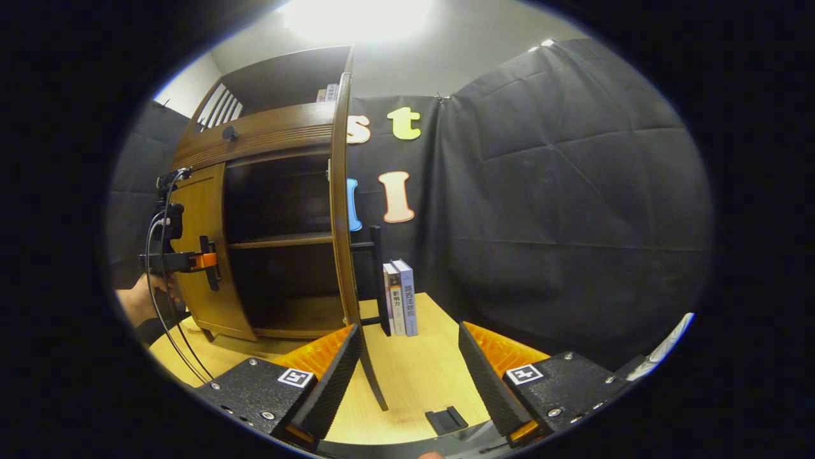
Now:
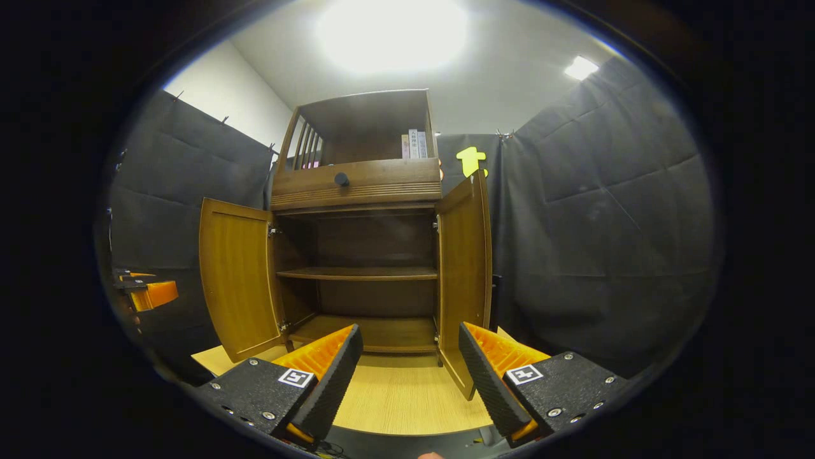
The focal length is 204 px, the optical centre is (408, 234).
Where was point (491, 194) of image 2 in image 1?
[422, 154]
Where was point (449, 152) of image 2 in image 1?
[380, 111]
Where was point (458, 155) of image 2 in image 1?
[389, 115]
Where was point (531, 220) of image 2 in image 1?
[465, 180]
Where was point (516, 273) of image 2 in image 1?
[449, 239]
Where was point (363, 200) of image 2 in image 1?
[250, 152]
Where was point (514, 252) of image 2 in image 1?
[447, 217]
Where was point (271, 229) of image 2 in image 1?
moved
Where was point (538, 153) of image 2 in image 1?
[477, 112]
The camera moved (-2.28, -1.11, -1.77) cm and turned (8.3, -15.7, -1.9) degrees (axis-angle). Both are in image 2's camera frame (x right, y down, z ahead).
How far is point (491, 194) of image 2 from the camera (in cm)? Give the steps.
Same point in image 1: (422, 154)
Lens distortion: too large to triangulate
Depth by eye ≈ 22.3 cm
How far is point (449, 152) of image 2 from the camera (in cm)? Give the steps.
Same point in image 1: (380, 111)
Lens distortion: too large to triangulate
Depth by eye ≈ 23.7 cm
